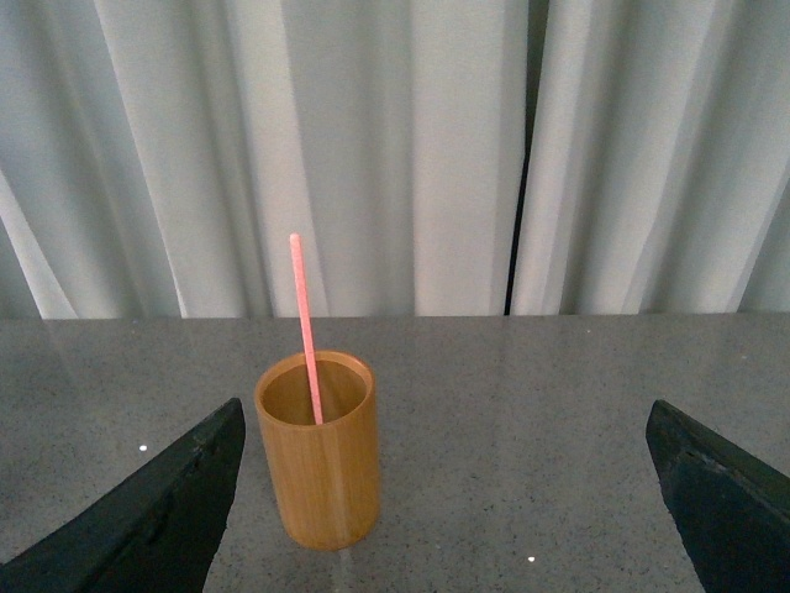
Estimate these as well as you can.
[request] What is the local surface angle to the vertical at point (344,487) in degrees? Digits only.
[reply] 1
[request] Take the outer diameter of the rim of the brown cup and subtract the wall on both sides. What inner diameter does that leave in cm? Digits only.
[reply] 7.6
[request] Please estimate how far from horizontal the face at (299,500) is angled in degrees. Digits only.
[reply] 89
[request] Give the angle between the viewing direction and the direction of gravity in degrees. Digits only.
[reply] 60
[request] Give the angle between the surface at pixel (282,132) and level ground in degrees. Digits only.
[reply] 87
